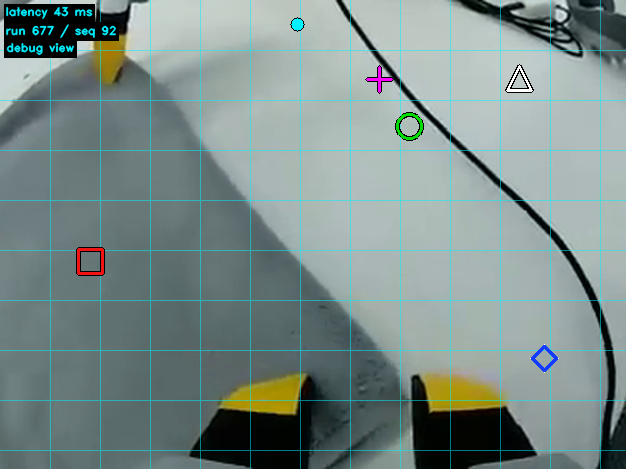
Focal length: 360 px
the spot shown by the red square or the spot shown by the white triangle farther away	The spot shown by the white triangle.
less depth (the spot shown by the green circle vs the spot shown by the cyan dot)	The spot shown by the green circle.
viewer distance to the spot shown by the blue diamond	13.7 centimetres.
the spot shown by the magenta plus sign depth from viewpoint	25.2 centimetres.
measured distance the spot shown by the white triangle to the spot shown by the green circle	15.2 centimetres.
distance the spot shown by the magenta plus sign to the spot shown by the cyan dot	12.4 centimetres.
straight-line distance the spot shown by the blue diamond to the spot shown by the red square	23.6 centimetres.
